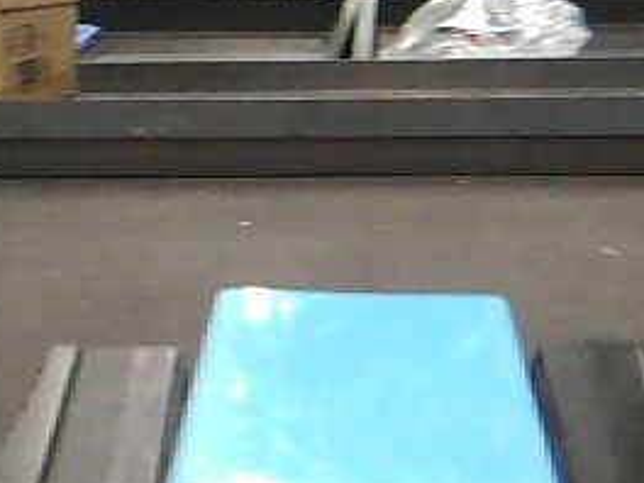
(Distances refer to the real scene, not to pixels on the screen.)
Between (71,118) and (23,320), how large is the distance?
284 millimetres

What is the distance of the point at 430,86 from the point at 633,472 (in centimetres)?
122.2

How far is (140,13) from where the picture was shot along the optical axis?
1968mm

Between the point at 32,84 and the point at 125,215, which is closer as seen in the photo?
the point at 125,215

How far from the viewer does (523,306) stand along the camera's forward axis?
868 millimetres

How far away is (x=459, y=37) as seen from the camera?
5.733ft

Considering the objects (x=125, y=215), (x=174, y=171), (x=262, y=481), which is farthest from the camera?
(x=174, y=171)

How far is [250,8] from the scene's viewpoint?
1.92 m

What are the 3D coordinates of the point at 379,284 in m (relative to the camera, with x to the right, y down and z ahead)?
(0.043, 0.032, 0.908)

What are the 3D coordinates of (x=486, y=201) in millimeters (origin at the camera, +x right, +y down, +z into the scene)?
(143, -35, 1048)

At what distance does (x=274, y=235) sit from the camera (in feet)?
3.25

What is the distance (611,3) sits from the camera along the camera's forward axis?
198.1 centimetres

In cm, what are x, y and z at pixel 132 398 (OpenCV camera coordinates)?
(-1.9, 1.6, 12.6)

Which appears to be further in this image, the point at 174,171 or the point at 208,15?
the point at 208,15

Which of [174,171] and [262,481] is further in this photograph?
[174,171]

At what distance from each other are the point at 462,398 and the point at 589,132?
101.4 centimetres

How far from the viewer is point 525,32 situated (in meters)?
1.72

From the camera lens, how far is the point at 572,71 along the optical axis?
1282mm

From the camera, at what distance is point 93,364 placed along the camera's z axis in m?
0.11

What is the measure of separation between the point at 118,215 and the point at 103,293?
14.7 centimetres

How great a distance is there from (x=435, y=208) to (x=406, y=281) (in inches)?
5.72

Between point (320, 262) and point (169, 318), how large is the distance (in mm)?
138

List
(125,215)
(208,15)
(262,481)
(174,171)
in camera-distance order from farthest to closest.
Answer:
(208,15) → (174,171) → (125,215) → (262,481)
